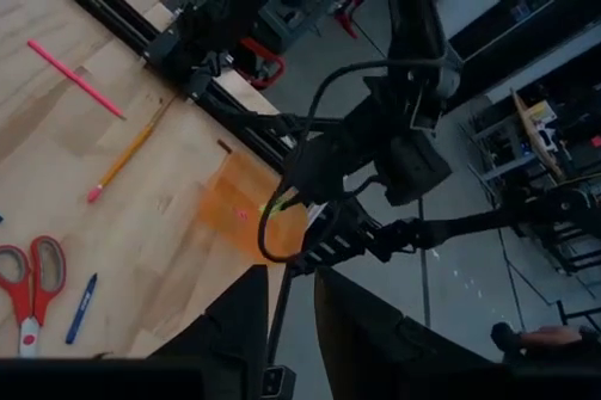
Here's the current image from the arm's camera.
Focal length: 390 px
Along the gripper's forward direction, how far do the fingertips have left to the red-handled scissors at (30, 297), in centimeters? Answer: 27.1
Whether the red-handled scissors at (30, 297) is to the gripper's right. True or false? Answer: false
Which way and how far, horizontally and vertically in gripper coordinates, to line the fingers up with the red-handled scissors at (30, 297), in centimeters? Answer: 26.4 left, 17.2 down
